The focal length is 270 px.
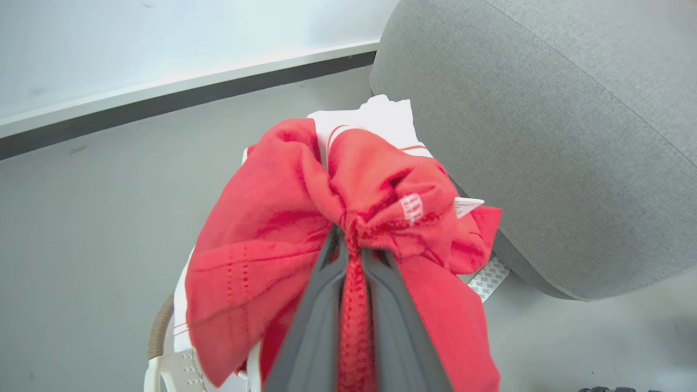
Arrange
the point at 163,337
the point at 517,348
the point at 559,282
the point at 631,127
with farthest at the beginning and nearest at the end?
1. the point at 517,348
2. the point at 559,282
3. the point at 631,127
4. the point at 163,337

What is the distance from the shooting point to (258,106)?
590 millimetres

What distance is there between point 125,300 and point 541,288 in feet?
2.075

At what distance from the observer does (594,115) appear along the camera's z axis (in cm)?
28.3

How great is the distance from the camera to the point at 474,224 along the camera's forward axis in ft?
0.623

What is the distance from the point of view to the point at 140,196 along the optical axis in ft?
1.414

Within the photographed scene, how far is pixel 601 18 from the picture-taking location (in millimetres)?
310

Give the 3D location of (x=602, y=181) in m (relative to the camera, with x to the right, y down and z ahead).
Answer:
(0.288, -0.030, 0.290)

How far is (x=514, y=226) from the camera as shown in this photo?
396 millimetres

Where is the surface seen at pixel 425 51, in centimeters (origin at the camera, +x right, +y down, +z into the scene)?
(11.5, -23.6, 39.3)

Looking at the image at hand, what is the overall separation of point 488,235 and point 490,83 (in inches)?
9.72

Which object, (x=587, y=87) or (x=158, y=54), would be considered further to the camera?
(x=158, y=54)

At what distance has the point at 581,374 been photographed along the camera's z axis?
0.441 meters

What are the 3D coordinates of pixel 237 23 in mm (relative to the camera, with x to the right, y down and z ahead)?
(-206, -343, 480)

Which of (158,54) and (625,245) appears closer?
(625,245)

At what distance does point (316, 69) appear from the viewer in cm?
65.8

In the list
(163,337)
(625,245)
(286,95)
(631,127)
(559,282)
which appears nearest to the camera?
(163,337)

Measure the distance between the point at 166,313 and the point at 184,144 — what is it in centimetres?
37.8

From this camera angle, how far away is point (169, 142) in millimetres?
494

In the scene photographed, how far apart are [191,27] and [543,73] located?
21.25 inches

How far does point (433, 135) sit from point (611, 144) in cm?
22.6

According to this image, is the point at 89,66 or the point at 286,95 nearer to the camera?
the point at 89,66

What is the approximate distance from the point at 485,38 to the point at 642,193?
0.255 meters
